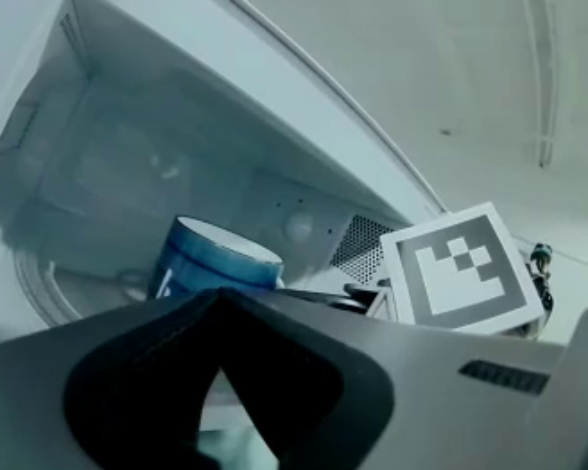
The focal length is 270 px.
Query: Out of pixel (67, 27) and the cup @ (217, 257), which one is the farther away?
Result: the cup @ (217, 257)
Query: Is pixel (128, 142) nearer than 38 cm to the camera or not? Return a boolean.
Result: true
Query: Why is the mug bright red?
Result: It isn't red; it's blue.
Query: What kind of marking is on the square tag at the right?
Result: It has a blocky pattern of white and grey squares inside a dark grey border, like a fiducial marker.
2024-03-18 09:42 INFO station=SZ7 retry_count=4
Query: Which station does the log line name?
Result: The log line names station SZ7.
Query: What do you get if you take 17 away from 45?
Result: 28
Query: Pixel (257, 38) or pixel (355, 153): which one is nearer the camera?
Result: pixel (257, 38)
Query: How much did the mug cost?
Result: The photo can't tell me that.
